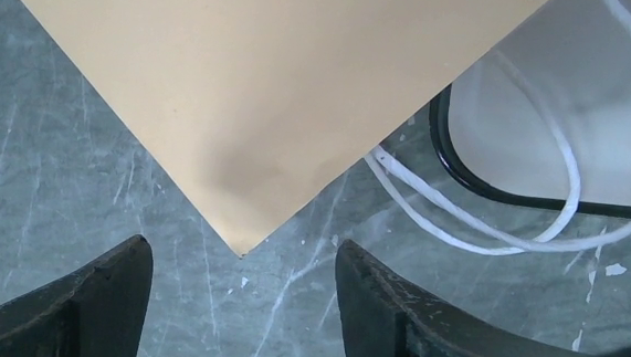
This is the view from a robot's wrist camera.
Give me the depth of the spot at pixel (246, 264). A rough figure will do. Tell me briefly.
Roughly 0.30 m.
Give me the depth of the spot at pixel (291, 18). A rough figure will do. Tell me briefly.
Roughly 0.15 m.
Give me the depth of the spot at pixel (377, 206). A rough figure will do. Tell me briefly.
Roughly 0.28 m.
